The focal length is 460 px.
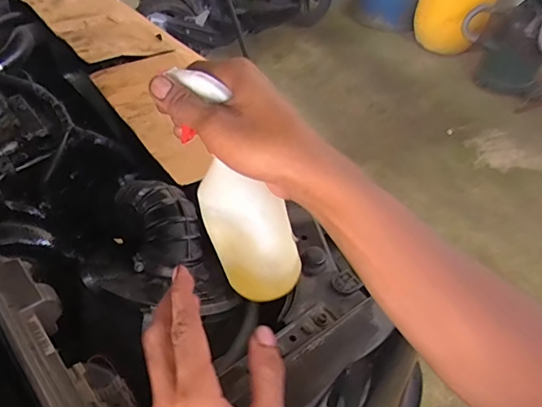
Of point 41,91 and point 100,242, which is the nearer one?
point 100,242

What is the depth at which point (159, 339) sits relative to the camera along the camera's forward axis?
1.051 feet

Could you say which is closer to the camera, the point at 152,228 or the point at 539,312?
the point at 539,312

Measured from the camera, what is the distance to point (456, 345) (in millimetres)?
331

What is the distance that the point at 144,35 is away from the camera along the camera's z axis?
40.99 inches

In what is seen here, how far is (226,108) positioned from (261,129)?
34mm

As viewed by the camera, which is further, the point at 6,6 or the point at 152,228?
the point at 6,6

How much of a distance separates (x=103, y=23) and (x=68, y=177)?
395 mm

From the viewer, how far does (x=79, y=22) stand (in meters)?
1.052

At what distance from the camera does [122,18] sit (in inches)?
43.66

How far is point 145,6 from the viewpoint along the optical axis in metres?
2.655

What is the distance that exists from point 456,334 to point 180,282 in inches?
7.85

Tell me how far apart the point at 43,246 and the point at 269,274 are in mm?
489

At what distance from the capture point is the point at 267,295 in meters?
0.400

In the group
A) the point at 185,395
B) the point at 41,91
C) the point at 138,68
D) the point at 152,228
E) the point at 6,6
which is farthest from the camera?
the point at 6,6

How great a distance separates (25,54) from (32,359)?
29.98 inches

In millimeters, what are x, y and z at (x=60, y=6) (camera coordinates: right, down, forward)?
(-499, -468, 1095)

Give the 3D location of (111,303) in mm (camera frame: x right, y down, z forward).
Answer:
(-210, 131, 607)

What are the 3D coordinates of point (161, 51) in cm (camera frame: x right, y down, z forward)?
(-23.6, -32.7, 99.8)

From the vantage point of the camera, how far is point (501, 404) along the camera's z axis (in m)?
0.329

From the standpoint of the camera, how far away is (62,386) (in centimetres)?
44.0

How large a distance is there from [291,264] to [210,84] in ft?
0.582

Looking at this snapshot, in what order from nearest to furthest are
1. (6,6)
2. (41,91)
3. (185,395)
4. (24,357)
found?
(185,395) → (24,357) → (41,91) → (6,6)
